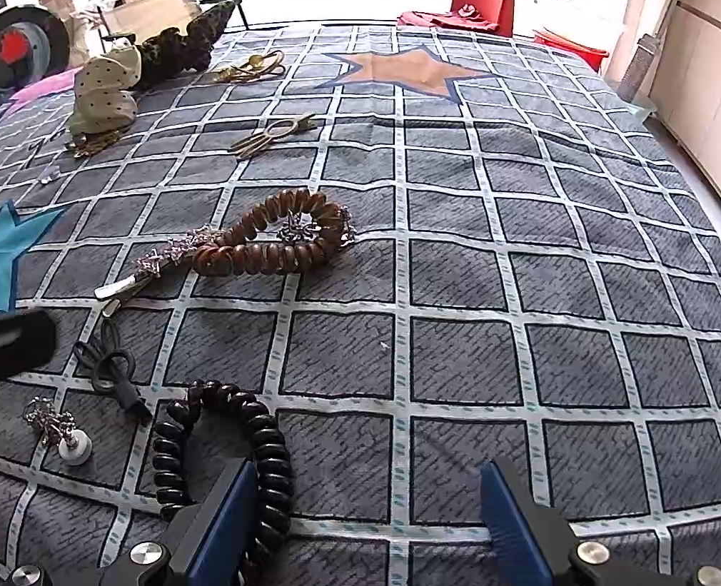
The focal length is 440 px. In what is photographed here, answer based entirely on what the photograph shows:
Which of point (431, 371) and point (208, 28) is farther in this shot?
point (208, 28)

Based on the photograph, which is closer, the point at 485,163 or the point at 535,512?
the point at 535,512

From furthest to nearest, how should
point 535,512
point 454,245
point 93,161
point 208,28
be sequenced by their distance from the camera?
point 208,28, point 93,161, point 454,245, point 535,512

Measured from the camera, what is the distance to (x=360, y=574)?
0.10 meters

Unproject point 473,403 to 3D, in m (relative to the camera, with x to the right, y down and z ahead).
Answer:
(0.036, 0.035, 0.134)

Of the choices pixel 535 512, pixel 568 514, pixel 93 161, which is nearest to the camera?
pixel 535 512

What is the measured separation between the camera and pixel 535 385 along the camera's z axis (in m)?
0.14

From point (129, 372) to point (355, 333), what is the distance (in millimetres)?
83

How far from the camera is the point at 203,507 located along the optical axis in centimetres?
8.2

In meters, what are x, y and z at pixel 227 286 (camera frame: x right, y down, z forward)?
(-0.053, -0.003, 0.169)

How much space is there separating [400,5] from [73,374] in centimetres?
215.1

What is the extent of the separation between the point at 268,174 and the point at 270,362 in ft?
0.38

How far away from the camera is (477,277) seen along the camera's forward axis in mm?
172

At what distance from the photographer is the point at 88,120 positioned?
0.28 meters

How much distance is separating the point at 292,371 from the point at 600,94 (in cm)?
37.0

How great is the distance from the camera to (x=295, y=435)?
12.8cm

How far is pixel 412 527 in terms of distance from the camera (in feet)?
0.36

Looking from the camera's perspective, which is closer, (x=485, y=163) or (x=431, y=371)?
(x=431, y=371)

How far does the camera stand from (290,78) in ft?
1.06

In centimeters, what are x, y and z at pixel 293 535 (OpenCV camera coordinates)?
(-1.9, 6.6, 10.7)

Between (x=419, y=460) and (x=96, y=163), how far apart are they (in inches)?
10.79

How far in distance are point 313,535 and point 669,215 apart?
0.824 ft

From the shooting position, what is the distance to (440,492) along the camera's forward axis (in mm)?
115
